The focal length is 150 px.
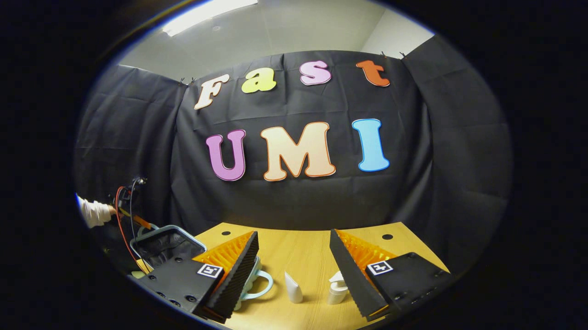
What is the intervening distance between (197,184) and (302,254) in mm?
851

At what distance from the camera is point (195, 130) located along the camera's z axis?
2.955 feet

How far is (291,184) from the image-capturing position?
78.5cm

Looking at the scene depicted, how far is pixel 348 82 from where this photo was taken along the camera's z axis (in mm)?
764

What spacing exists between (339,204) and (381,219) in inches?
11.65

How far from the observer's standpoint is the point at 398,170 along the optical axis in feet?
2.22

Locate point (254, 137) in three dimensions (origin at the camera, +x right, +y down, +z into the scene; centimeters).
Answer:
(-23.3, -21.1, 83.3)

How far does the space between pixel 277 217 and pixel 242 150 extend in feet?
1.59

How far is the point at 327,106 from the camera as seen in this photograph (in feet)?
2.58

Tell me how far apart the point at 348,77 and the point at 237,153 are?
0.93 meters

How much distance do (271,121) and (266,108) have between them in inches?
4.74

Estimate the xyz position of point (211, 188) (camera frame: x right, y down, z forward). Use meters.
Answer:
(-0.546, 0.143, 0.860)

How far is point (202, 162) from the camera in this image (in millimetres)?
870

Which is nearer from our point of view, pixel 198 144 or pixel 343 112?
pixel 343 112

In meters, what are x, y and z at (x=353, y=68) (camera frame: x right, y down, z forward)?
(0.434, -0.828, 0.759)

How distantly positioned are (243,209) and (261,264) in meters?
0.43

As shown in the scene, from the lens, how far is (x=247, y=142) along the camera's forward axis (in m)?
0.84

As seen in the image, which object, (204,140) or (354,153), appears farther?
(204,140)

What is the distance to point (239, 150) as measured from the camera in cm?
82.4

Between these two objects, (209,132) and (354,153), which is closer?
(354,153)

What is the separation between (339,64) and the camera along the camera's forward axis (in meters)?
0.78
